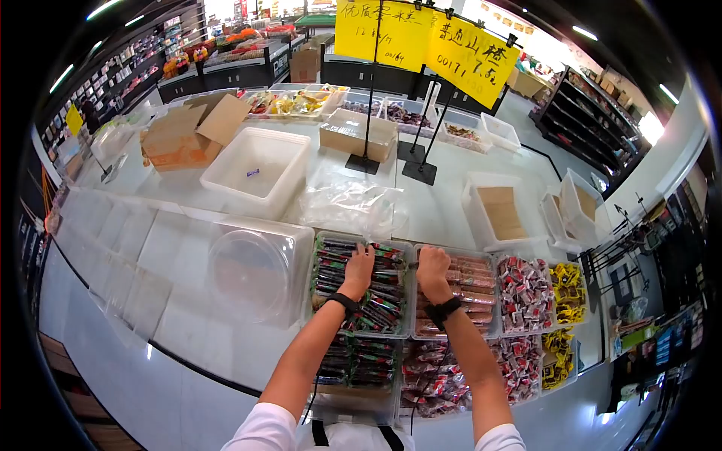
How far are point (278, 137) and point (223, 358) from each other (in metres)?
0.80

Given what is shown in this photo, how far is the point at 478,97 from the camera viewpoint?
0.53 metres

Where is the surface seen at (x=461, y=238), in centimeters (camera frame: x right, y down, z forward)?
(33.1, 2.9, 79.5)

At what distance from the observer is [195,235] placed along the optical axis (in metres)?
0.75

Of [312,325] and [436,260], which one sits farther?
[436,260]

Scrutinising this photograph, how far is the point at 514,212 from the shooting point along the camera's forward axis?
0.85 metres

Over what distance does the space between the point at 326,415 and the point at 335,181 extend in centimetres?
82.0

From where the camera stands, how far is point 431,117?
1278 millimetres

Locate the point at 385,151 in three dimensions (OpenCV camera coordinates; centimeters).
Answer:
(6.2, -32.0, 89.7)

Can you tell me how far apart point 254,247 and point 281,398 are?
1.187ft

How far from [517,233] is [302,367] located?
913mm

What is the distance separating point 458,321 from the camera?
15.85 inches

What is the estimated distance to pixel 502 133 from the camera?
4.531ft

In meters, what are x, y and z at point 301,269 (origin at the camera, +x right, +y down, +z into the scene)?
(-0.188, 0.104, 0.601)

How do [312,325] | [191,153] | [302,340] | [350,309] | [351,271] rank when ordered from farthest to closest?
[191,153]
[351,271]
[350,309]
[312,325]
[302,340]

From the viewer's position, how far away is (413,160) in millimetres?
968

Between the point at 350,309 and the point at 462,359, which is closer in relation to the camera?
the point at 462,359

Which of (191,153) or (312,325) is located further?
(191,153)

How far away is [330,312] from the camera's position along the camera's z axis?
1.366 ft

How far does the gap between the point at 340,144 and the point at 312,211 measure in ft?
1.11

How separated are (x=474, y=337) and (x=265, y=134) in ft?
2.75

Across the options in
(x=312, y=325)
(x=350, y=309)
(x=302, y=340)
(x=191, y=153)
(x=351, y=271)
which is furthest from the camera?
(x=191, y=153)

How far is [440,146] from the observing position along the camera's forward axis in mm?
1073
